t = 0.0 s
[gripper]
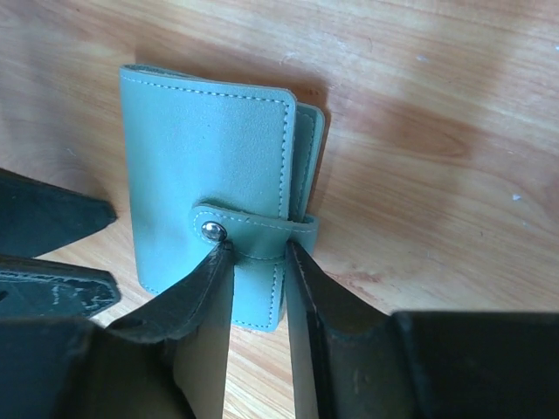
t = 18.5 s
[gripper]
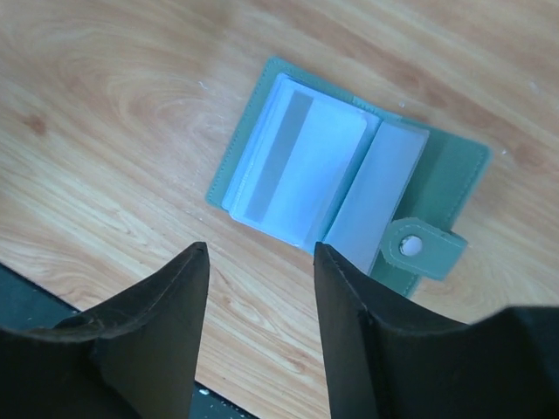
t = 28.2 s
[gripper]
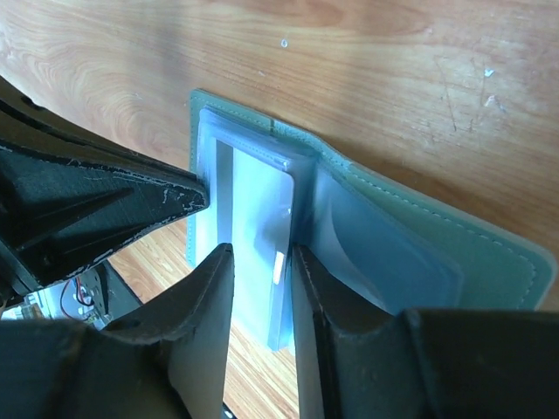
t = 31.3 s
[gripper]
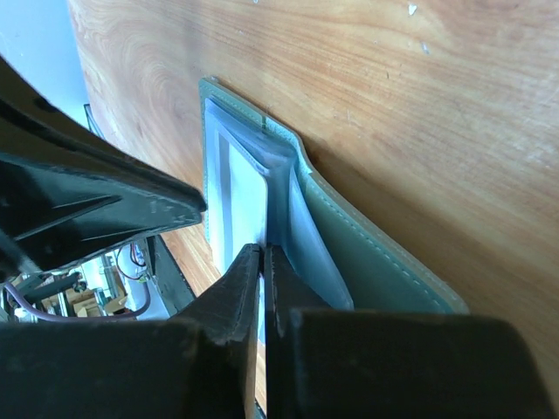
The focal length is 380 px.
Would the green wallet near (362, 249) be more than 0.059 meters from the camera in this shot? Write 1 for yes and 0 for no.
1
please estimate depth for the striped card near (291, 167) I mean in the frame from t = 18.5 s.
Somewhere near 0.235 meters.
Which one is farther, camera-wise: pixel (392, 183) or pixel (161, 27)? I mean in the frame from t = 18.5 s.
Pixel (161, 27), it's more distant.
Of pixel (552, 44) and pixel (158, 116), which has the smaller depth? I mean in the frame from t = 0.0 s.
Pixel (552, 44), by the look of it.
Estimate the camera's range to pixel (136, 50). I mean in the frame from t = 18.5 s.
About 0.240 meters.
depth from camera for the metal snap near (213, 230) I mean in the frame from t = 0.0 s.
Maybe 0.143 meters.
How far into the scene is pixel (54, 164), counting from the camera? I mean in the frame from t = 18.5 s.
Roughly 0.263 meters.
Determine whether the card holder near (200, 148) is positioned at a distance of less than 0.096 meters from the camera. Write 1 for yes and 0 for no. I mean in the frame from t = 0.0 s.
0
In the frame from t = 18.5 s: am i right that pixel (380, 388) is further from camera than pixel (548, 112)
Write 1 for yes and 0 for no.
0
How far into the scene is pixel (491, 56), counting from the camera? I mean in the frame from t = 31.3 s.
It's roughly 0.073 meters from the lens.
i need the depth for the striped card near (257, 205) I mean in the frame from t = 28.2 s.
I'd estimate 0.151 meters.
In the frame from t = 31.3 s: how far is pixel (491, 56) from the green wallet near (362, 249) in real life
Close to 0.060 meters.
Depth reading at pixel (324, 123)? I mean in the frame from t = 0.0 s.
Somewhere near 0.128 meters.
